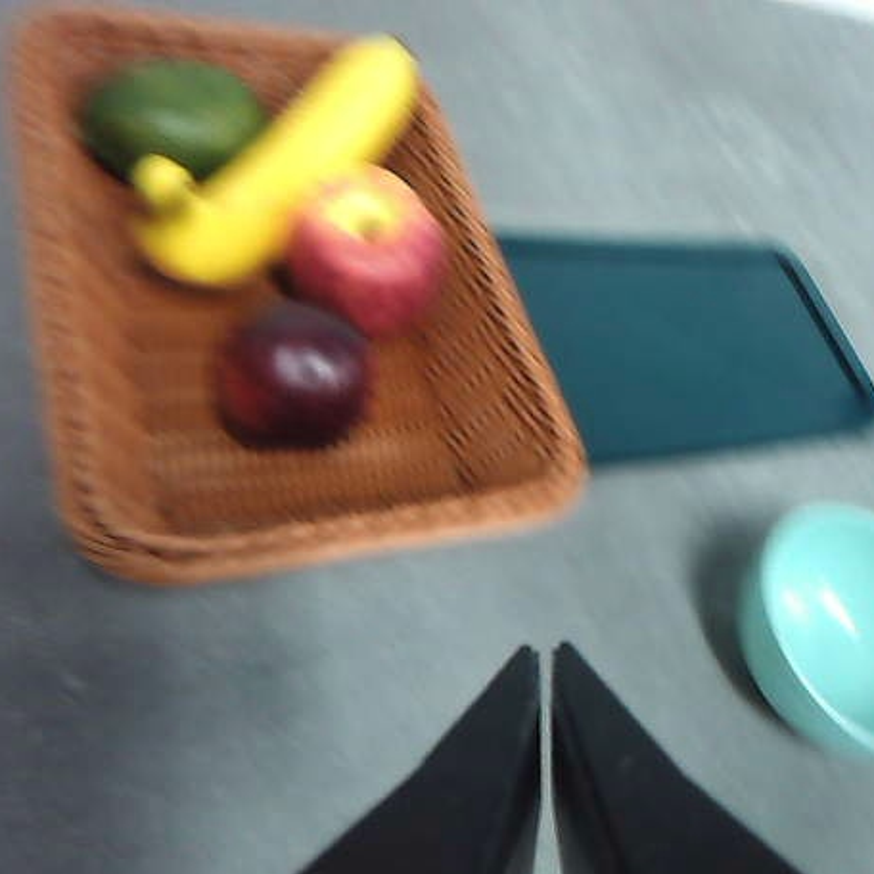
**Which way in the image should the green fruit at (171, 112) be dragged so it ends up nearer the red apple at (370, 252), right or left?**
right

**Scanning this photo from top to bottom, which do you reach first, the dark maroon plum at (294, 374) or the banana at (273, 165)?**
the banana

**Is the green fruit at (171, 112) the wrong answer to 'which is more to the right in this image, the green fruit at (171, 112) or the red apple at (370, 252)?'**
yes

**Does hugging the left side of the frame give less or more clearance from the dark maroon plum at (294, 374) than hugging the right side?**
less

